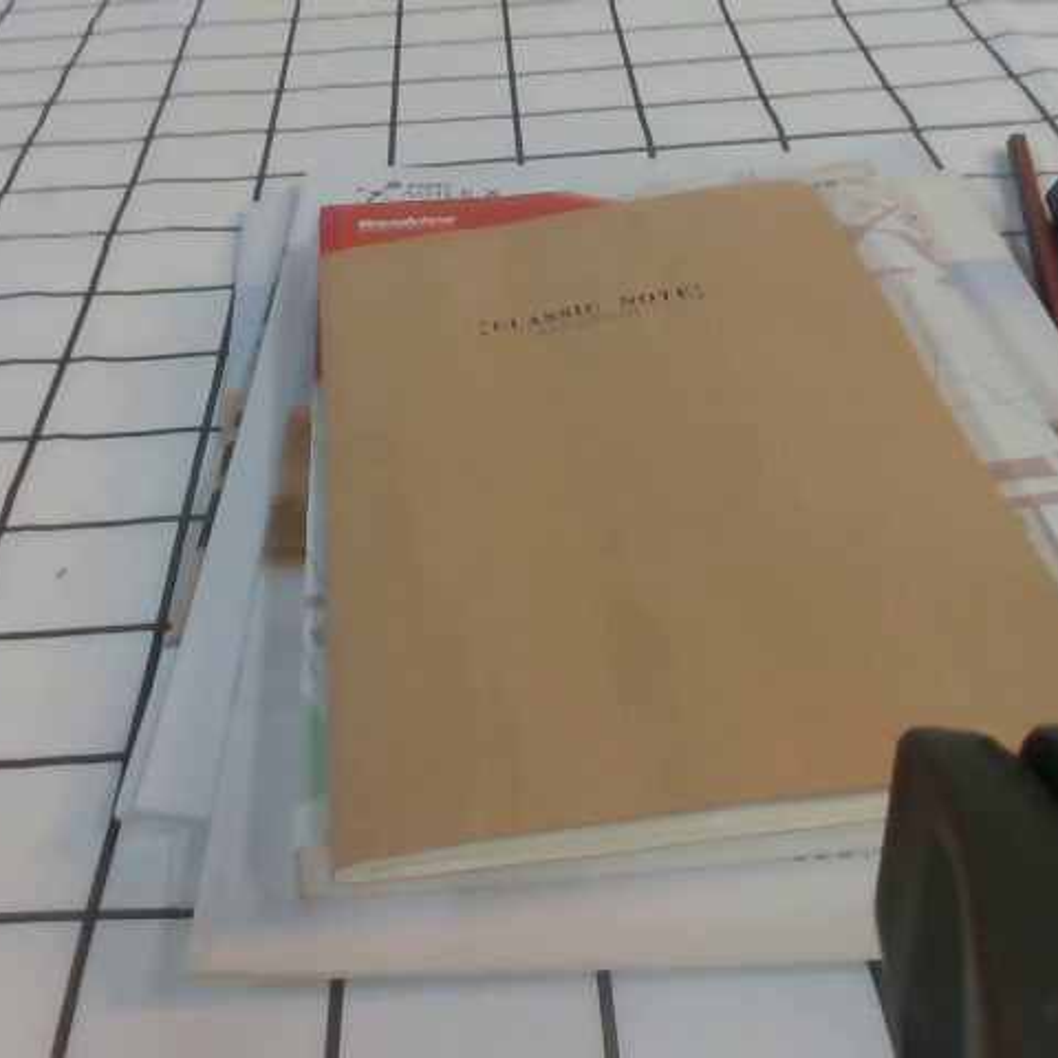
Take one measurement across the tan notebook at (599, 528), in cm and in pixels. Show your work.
True span ≈ 14.0 cm
Edge pixels: (330, 562), (990, 480)
Apparent span = √((990 - 330)² + (562 - 480)²) = 665 px
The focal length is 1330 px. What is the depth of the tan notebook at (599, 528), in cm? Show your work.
Depth = focal length · true span / apparent span = 1330 · 14.0 / 665 = 28.0 cm
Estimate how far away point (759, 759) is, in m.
0.234
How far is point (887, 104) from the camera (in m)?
0.504
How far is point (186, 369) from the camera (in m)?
0.398
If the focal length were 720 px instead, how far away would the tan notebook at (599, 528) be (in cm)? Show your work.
Depth = focal length · true span / apparent span = 720 · 14.0 / 665 = 15.2 cm
